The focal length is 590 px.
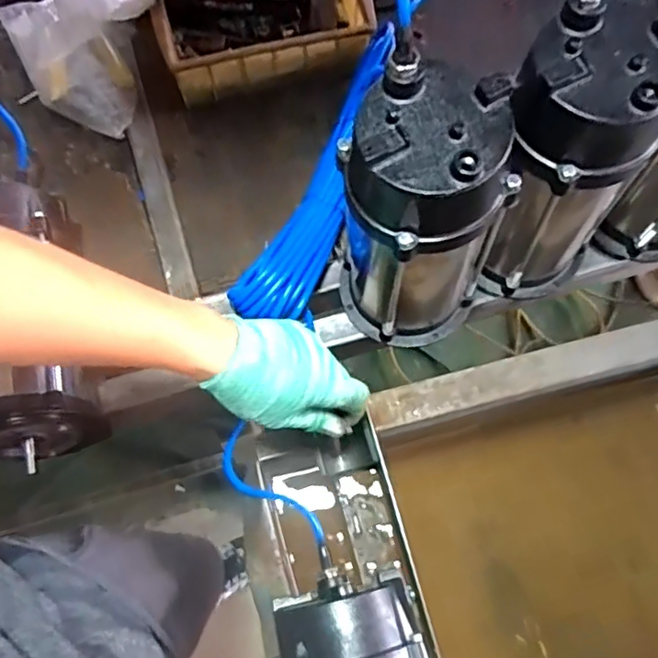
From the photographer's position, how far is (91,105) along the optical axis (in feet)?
2.460

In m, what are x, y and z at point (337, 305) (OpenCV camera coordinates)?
(0.010, -0.018, 0.668)

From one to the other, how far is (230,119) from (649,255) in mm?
509

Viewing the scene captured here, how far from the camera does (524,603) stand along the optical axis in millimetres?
718

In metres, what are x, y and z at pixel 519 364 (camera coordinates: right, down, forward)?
(0.204, 0.045, 0.631)

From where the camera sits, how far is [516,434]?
765mm

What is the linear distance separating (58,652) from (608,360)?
570 mm

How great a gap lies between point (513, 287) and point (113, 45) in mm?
531

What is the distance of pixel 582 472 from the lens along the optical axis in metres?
0.759

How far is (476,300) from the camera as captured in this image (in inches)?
25.85

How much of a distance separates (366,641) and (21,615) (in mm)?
241

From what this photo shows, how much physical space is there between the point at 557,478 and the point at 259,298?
18.20 inches

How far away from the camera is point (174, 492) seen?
1294 millimetres

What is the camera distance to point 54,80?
2.303ft

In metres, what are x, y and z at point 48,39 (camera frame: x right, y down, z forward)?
(-0.305, -0.304, 0.691)

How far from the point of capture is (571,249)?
614 mm

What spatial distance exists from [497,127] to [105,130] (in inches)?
20.12

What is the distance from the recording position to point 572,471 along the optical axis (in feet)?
2.494
